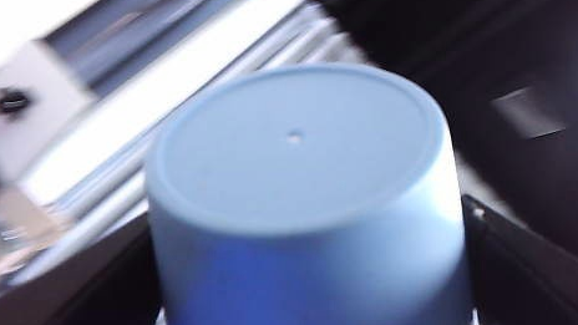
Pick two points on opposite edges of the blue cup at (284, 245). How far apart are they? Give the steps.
Actual size ≈ 5.4 cm
Endpoints: (158, 263), (461, 222)
Size in the image = √((461 - 158)² + (263 - 222)²) = 306 px
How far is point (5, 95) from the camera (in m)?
1.049
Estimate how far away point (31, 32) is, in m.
1.314
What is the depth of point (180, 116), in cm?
11.0
